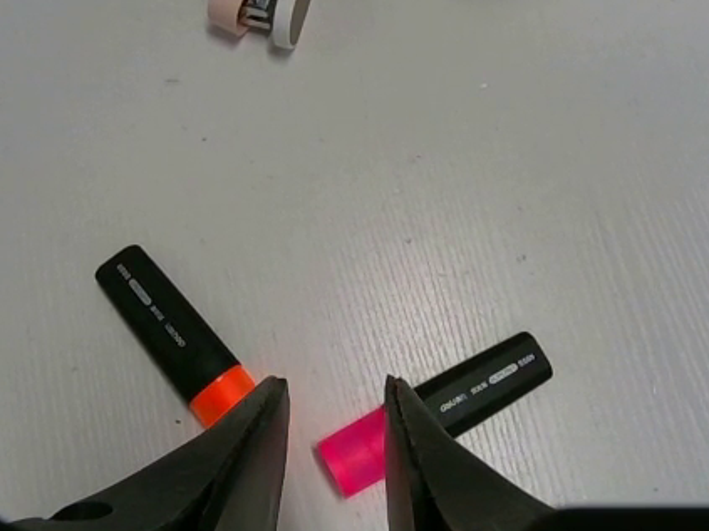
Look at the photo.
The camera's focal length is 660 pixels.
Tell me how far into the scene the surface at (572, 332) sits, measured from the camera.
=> about 29.6 cm
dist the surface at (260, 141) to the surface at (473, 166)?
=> about 10.2 cm
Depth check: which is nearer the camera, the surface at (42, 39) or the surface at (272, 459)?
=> the surface at (272, 459)
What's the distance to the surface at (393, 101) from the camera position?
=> about 32.8 cm
